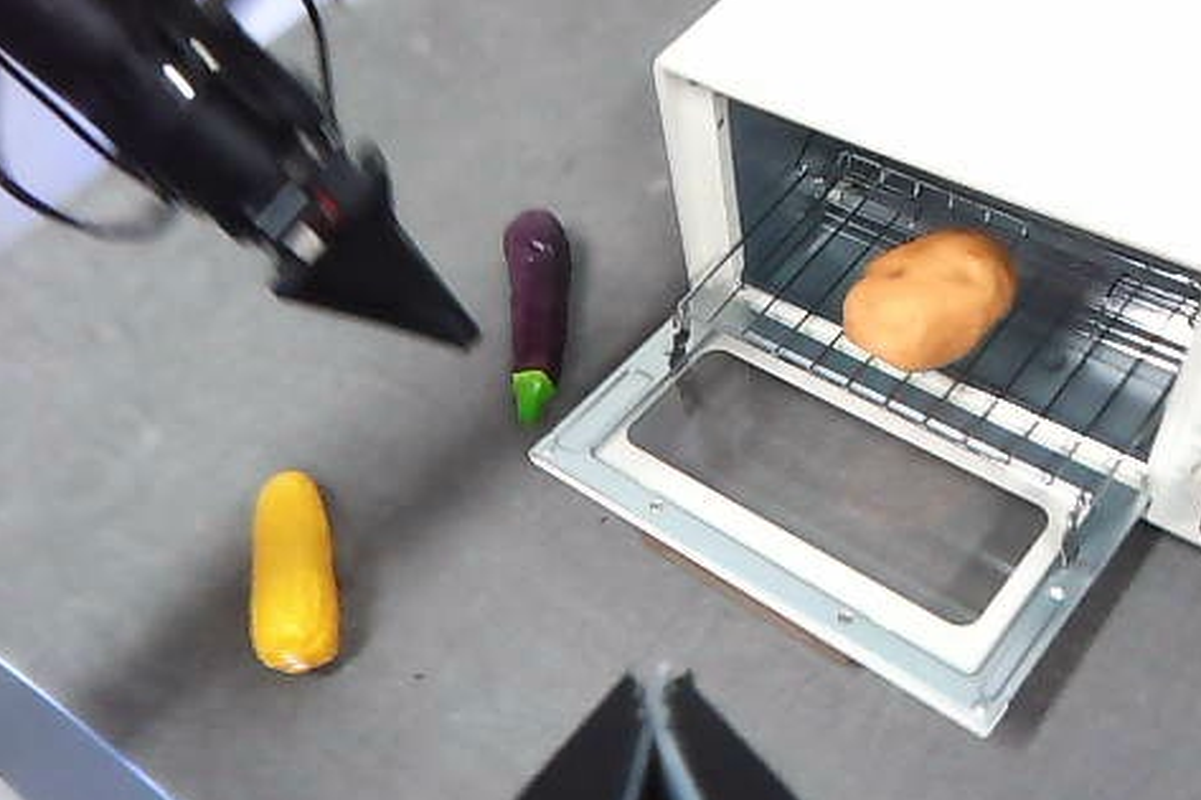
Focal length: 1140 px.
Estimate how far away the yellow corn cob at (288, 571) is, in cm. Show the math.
Real span ≈ 4.3 cm
Endpoints: (252, 571), (333, 571)
Span in the image = 333 − 252 = 81 px
Depth = focal length × real span / span in the image = 1140 × 4.3 / 81 = 60.5 cm
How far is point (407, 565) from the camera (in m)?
0.668
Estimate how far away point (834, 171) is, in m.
0.692
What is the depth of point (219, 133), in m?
0.418
